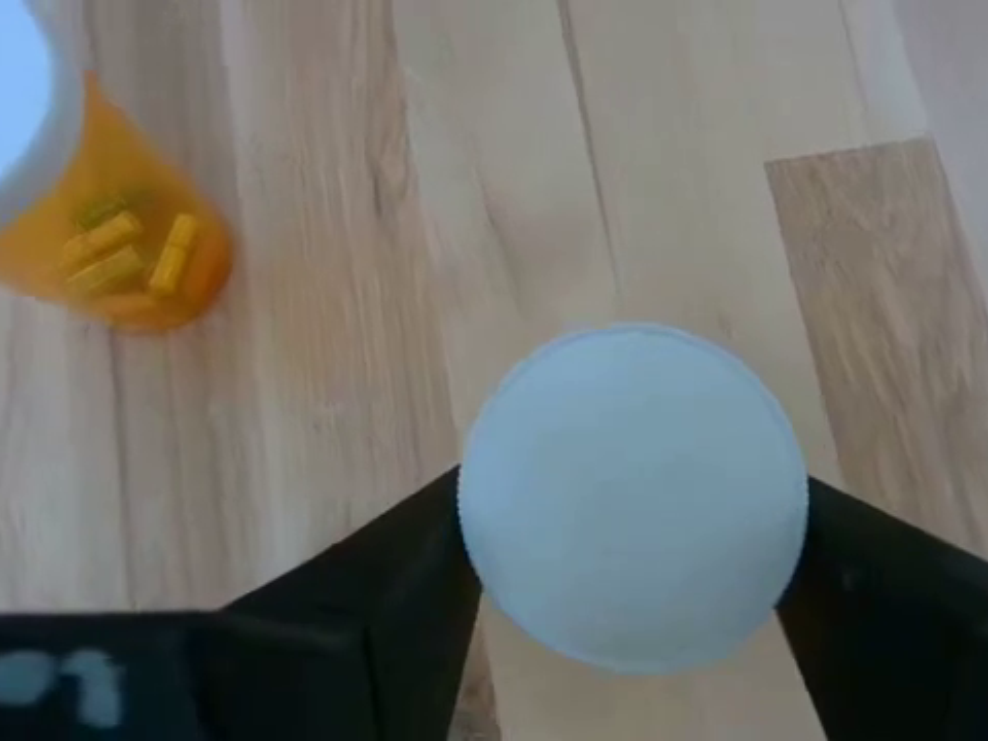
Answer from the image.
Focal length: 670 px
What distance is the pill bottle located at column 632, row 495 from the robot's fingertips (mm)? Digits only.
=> 28
